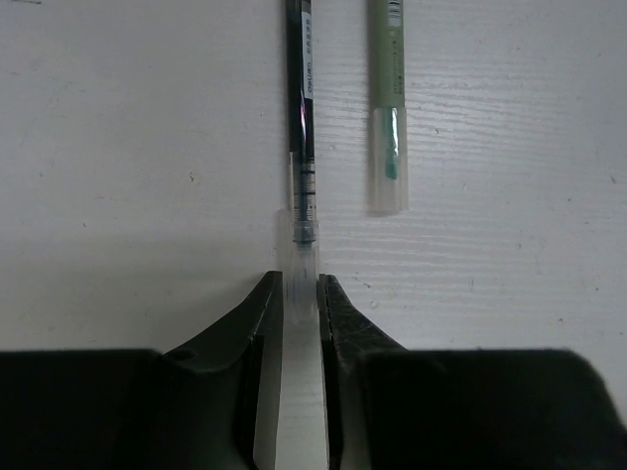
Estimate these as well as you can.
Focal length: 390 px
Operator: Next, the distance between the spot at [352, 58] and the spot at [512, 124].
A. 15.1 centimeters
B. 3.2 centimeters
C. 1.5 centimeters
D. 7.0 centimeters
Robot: D
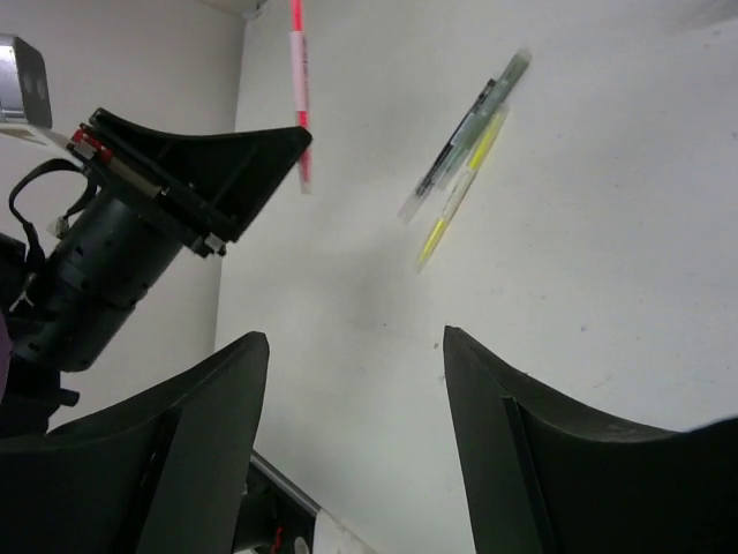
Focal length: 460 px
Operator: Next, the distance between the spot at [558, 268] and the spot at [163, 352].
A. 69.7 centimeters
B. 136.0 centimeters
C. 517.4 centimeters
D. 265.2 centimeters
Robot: A
